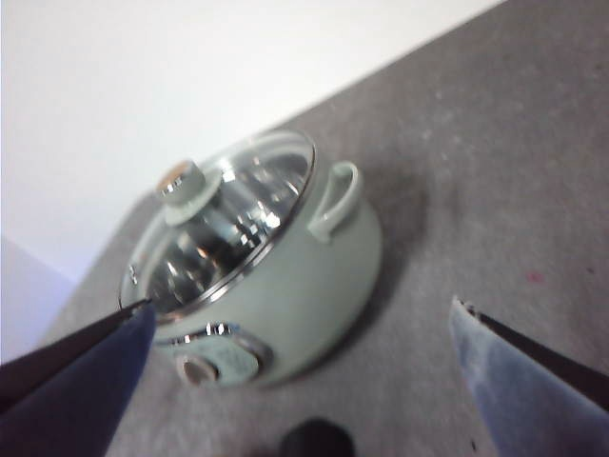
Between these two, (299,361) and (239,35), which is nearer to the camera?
(299,361)

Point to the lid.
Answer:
(224, 228)

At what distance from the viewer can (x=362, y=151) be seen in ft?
1.979

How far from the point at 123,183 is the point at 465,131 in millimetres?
842

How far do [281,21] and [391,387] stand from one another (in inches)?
30.02

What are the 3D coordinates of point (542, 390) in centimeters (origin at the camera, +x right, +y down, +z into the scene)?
(4.0, 2.9, 7.5)

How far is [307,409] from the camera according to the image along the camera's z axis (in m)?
0.372

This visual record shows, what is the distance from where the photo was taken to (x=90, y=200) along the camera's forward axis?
1093mm

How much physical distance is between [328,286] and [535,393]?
0.279 metres

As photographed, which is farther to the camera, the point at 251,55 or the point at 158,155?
the point at 158,155

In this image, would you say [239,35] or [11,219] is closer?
[239,35]

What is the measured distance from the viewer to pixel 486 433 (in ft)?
0.174

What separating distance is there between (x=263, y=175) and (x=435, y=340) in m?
0.237

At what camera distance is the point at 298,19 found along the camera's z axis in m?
0.731

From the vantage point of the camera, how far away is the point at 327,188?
35.6 centimetres

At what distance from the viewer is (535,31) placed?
0.537 metres

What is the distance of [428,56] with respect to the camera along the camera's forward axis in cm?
67.4

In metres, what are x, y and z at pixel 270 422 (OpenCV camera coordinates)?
(-0.009, 0.042, 0.092)
